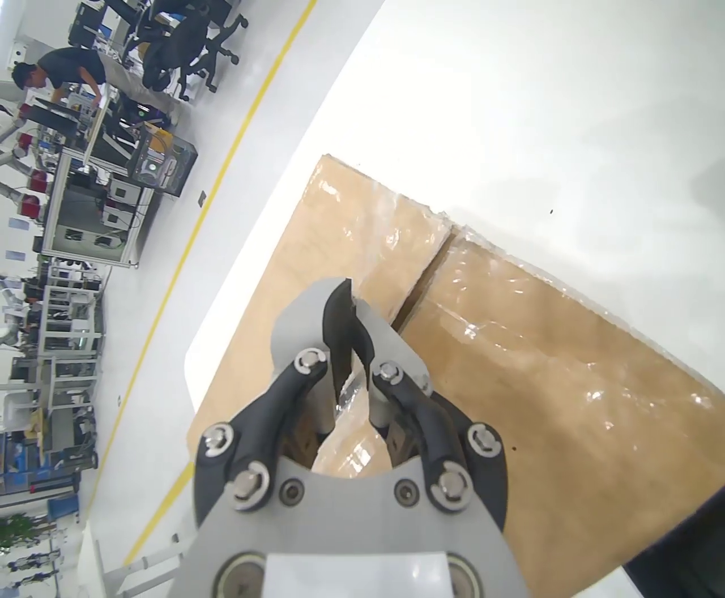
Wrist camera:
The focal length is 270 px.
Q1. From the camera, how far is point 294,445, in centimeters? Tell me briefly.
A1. The z-distance from the camera to point 294,445 is 7.9 centimeters.

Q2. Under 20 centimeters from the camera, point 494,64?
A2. no

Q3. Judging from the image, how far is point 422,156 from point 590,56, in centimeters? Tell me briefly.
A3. The distance of point 422,156 from point 590,56 is about 18.0 centimeters.

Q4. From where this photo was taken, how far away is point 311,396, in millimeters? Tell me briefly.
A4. From the viewpoint of this photo, point 311,396 is 87 millimeters away.

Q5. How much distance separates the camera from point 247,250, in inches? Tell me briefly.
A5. The camera sees point 247,250 at a depth of 21.5 inches.

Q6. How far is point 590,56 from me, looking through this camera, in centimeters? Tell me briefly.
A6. From where the picture was taken, point 590,56 is about 22.5 centimeters away.

